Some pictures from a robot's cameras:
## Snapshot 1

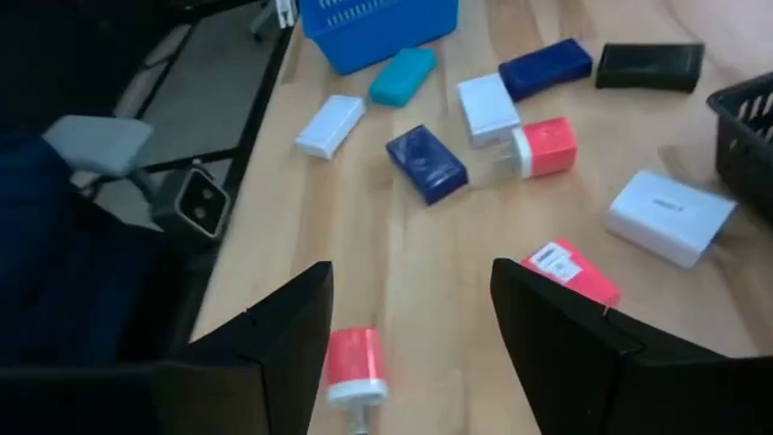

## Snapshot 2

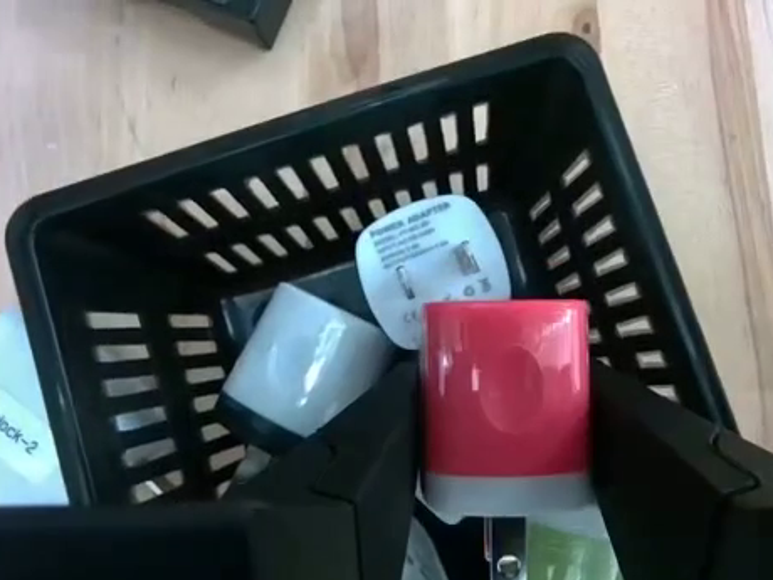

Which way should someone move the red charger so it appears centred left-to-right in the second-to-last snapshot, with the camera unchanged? Left.
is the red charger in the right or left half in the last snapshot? Right.
